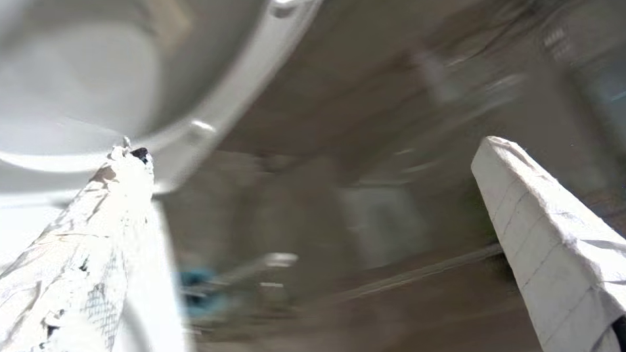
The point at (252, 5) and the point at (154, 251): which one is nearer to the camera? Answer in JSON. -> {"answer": "point at (252, 5)"}
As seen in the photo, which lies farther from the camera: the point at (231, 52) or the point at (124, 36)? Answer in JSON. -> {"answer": "point at (231, 52)"}
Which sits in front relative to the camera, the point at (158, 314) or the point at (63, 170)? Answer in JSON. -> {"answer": "point at (63, 170)"}
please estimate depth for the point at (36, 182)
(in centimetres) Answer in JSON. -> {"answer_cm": 44.3}
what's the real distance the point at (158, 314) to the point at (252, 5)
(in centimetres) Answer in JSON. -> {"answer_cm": 39.6}
